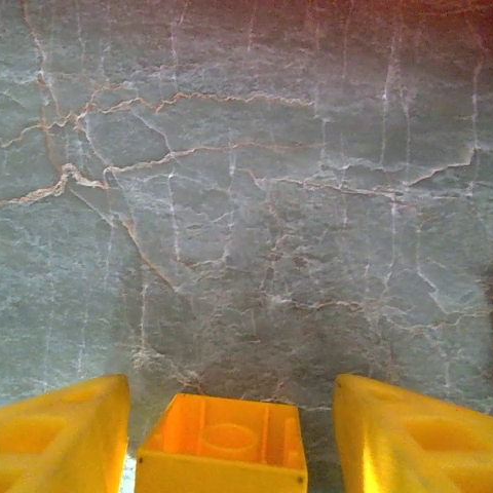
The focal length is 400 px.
Check the distance from my fingertips to the small square yellow brick. In inches, please. Use a full sentence.
=> The straight-line distance between the gripper tips and the small square yellow brick is 0.6 inches.
